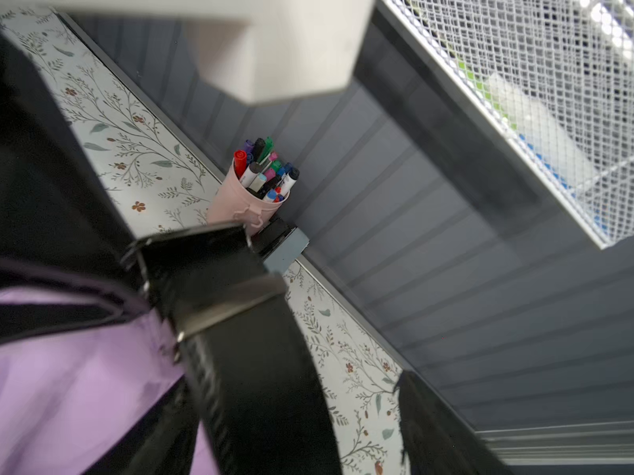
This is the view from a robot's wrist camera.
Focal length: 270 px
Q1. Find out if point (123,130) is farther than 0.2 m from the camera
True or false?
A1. true

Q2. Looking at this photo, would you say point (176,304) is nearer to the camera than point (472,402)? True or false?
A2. true

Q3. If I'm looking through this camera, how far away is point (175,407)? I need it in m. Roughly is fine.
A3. 0.07 m

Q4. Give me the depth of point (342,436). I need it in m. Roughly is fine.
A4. 0.39 m

